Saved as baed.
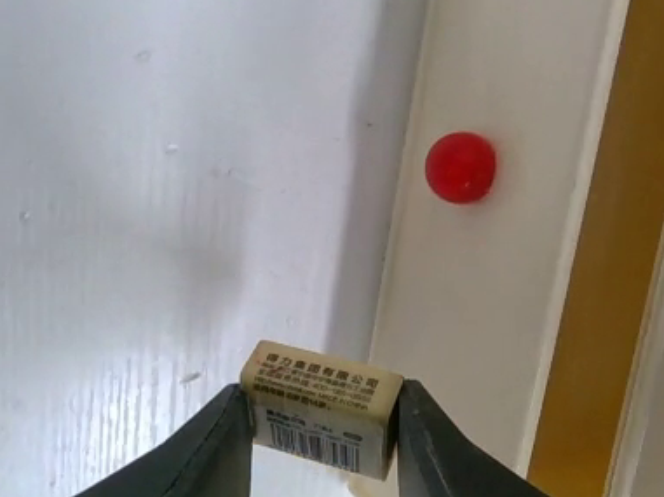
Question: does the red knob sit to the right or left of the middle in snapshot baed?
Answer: right

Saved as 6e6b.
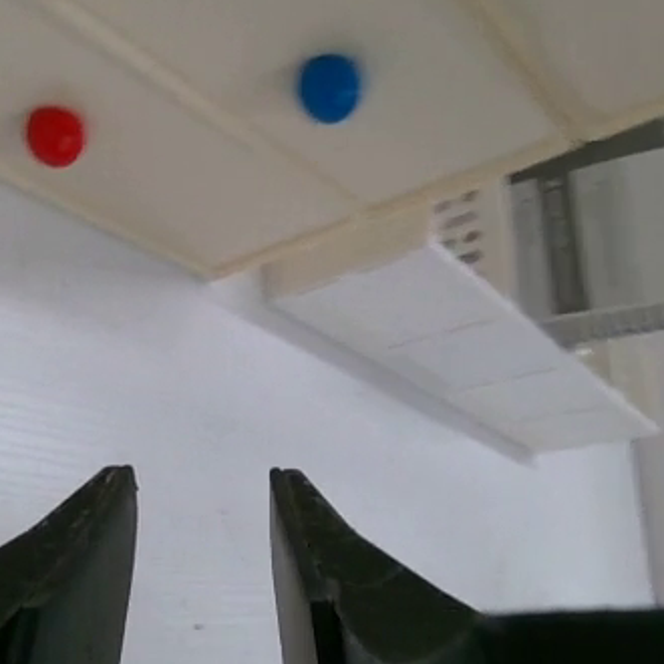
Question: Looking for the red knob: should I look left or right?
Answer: left

